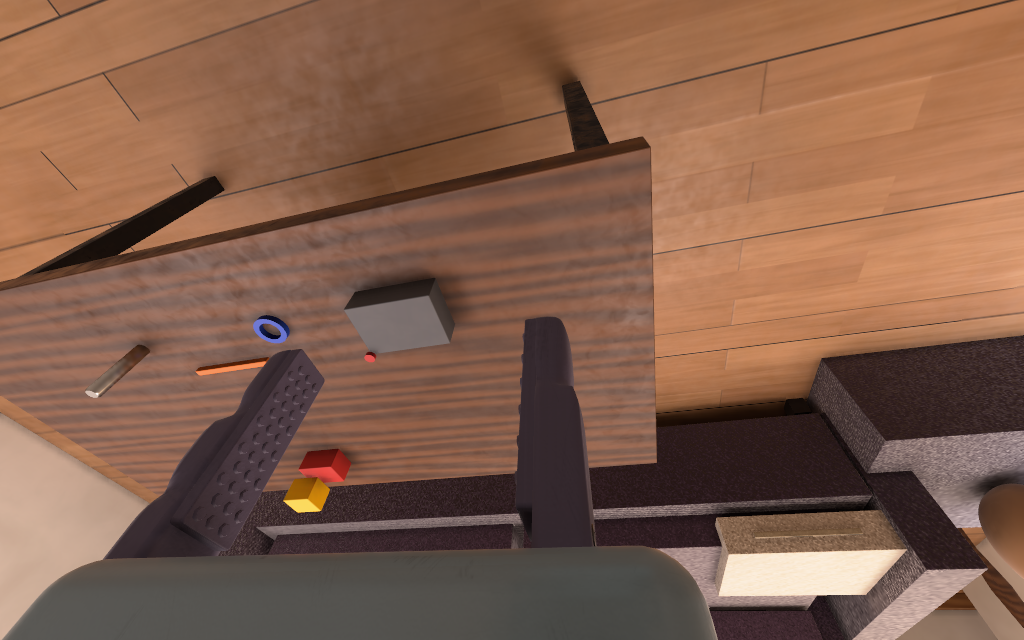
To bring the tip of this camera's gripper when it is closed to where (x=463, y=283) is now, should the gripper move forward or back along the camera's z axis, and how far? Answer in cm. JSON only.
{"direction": "forward", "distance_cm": 44.9}

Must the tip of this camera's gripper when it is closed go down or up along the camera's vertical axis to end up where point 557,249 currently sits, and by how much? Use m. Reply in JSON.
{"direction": "up", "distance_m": 0.100}

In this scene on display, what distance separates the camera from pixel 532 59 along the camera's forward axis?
1.045 metres

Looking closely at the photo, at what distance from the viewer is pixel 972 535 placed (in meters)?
2.521

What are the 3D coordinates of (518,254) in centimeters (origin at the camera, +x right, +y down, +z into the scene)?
(0.9, -8.9, 53.3)

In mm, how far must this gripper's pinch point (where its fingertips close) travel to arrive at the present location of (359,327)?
508

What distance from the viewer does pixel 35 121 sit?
4.008 ft

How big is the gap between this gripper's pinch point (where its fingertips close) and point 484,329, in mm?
505

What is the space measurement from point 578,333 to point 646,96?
0.835 meters

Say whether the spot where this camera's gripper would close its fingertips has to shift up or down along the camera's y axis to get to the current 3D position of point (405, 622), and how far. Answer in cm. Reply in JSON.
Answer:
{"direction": "down", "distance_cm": 3.2}

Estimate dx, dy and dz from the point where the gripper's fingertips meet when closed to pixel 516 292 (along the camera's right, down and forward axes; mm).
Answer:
(2, -46, 454)

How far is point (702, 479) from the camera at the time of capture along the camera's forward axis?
5.205 feet

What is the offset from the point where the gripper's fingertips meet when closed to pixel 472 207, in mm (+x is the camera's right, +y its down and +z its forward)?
(-54, -147, 375)

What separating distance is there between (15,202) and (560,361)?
2.253m

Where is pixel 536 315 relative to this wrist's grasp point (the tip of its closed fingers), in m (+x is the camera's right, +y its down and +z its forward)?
(0.033, -0.013, 0.479)

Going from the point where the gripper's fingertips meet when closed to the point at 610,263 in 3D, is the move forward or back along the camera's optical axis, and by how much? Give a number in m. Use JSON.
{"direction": "forward", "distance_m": 0.415}

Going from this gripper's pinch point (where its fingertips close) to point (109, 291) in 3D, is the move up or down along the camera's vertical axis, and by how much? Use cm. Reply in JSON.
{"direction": "up", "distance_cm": 5.1}

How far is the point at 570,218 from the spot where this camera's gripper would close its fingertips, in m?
0.406

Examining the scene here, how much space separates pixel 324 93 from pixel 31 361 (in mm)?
900

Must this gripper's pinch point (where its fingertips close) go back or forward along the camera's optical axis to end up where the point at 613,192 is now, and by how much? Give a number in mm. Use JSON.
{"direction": "forward", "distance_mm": 353}
